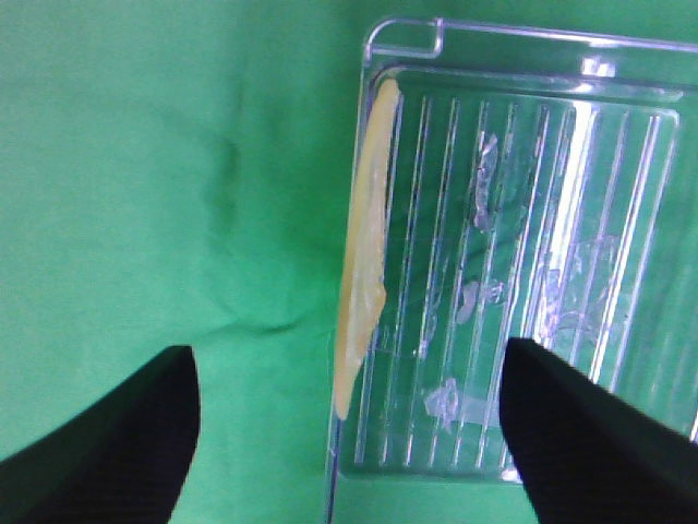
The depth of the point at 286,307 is 223 millimetres.
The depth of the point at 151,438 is 94 millimetres.
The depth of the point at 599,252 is 223 millimetres.
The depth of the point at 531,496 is 107 millimetres.
